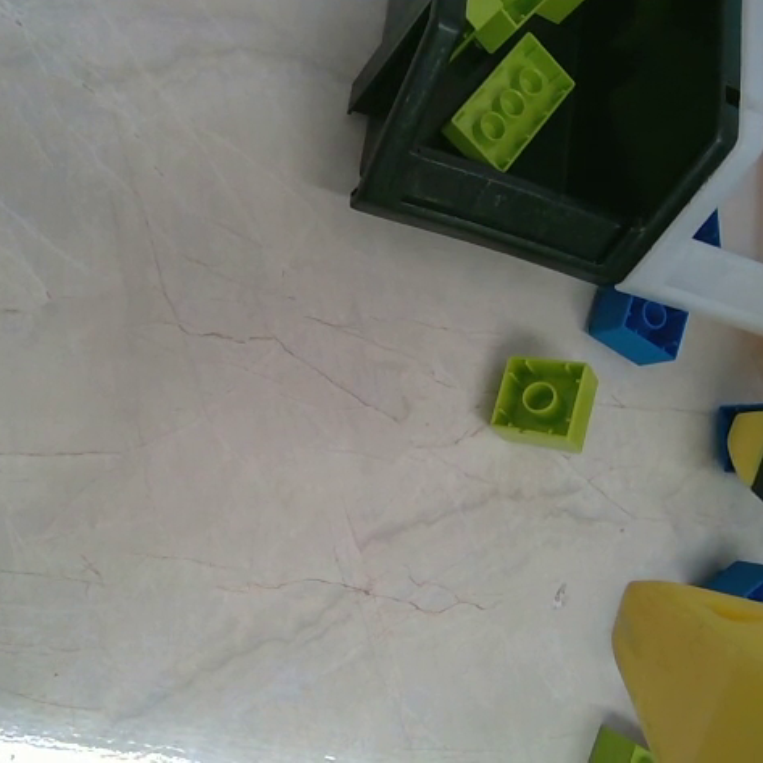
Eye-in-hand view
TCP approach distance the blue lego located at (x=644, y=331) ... 18.7 cm
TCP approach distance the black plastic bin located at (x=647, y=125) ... 20.1 cm
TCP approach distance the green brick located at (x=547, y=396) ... 15.4 cm
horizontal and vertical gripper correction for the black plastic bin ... right: 14.2 cm / up: 5.3 cm
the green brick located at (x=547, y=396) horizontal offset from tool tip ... right: 10.1 cm
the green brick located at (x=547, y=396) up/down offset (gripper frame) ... down: 4.4 cm
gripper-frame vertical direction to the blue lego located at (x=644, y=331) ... down
